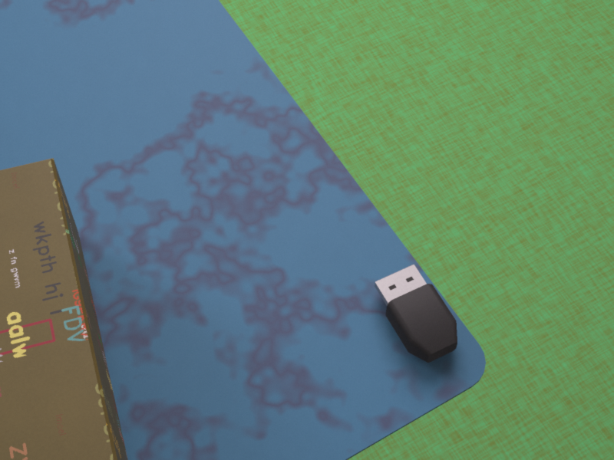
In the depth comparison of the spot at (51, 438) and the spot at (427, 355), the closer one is the spot at (51, 438).
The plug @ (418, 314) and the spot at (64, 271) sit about 0.11 m from each other.
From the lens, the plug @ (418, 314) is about 0.32 m away.
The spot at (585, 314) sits 1.18 m from the camera.
